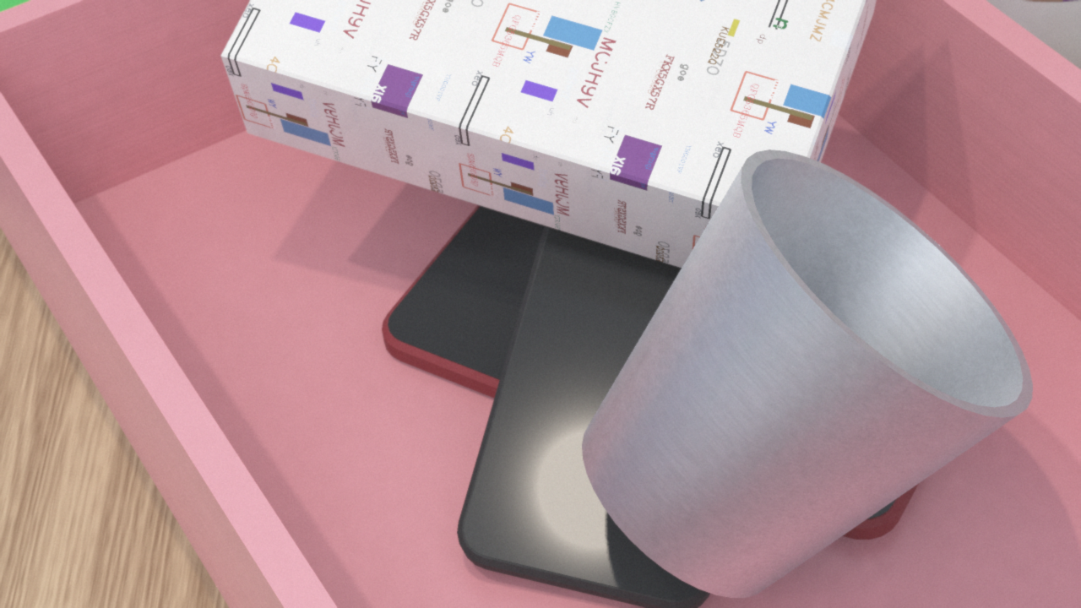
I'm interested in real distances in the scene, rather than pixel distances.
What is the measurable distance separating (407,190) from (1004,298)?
0.19 metres

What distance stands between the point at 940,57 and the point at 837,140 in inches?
2.46

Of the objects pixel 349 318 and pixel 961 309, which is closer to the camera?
pixel 961 309

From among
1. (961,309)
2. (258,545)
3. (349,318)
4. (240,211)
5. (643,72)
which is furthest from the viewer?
(240,211)

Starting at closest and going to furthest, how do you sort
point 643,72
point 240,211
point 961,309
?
point 961,309
point 643,72
point 240,211

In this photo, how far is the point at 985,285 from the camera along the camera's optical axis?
1.790 ft

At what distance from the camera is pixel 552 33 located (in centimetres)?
48.3

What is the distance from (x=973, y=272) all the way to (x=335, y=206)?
0.657 feet

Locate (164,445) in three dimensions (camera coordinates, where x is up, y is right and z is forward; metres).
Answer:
(-0.035, -0.094, 0.459)

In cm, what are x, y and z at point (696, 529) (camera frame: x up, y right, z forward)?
(-5.1, 3.5, 41.8)

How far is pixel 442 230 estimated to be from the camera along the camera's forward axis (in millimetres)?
577

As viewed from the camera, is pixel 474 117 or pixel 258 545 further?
pixel 474 117

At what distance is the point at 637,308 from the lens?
0.50m

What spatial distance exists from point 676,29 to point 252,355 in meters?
0.16

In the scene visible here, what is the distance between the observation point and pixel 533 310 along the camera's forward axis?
19.74 inches

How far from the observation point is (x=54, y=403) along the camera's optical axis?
54.1cm

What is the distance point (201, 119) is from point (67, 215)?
124mm

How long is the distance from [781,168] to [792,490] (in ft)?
0.26

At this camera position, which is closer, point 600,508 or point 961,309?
point 961,309

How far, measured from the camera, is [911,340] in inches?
17.80

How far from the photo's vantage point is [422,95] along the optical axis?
0.48 m

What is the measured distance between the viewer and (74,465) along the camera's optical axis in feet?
1.72

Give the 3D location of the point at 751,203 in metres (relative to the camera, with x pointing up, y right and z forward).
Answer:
(0.022, 0.046, 0.400)
